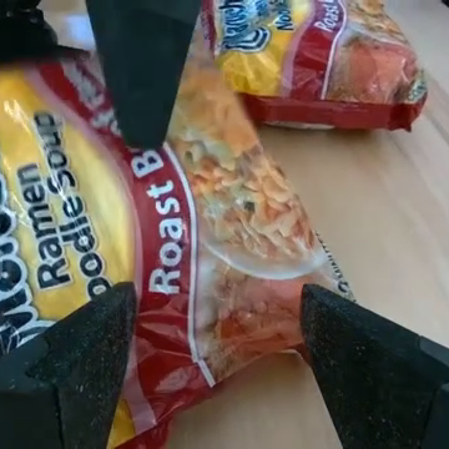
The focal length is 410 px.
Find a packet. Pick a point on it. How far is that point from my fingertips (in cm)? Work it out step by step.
Where the fingertips would meet: at (214, 299), depth ≈ 11.0 cm
Packet: at (77, 212), depth ≈ 10.4 cm
Ahead = object depth − fingertip depth = 10.4 − 11.0 = -0.6 cm
Right of the fingertips ≈ -3.6 cm
Down from the fingertips ≈ -2.3 cm
Total distance = √(ahead² + right² + down²) = √((-0.6)² + (-3.6)² + (-2.3)²) = 4.3 cm
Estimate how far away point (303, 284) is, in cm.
10.2
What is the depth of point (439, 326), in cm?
12.8
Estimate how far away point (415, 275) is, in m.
0.14
